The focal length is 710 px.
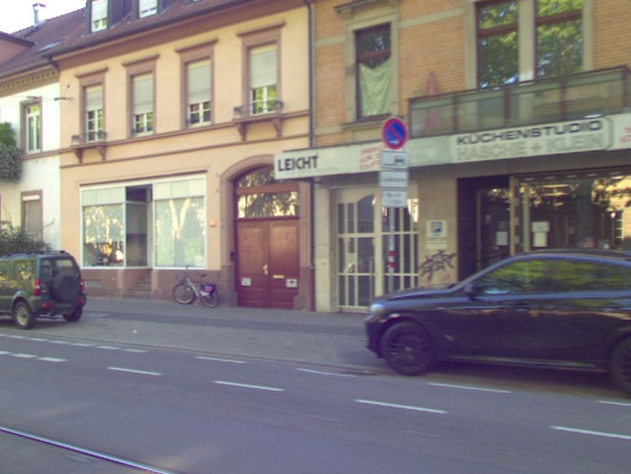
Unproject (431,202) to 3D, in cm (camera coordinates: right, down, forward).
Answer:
(261, -75, 1699)

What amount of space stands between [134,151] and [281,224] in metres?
6.01

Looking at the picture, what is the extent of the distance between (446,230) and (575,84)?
4.08m

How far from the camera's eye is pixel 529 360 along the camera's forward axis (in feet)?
31.2

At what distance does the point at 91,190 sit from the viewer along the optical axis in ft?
76.1

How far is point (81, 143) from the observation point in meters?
23.3

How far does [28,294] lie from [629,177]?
12917 mm

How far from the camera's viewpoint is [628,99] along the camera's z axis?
15050 millimetres

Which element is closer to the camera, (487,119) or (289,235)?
(487,119)

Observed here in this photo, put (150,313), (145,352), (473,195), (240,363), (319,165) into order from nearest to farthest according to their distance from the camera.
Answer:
1. (240,363)
2. (145,352)
3. (319,165)
4. (473,195)
5. (150,313)

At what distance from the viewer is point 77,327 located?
16.2 m

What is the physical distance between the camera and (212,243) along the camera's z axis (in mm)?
20416

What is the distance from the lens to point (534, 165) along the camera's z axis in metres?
15.9

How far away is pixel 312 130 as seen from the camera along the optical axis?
1870cm

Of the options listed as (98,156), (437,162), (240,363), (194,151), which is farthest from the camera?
(98,156)

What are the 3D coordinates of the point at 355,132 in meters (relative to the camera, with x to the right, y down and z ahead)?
(0.94, -2.52, 18.04)

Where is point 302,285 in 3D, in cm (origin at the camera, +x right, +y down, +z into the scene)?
(-40, 123, 1873)

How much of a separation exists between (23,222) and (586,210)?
1852 cm

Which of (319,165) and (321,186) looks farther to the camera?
(321,186)

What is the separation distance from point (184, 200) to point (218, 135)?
225 centimetres

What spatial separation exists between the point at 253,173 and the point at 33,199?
9.79m

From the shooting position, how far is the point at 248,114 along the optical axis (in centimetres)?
1991
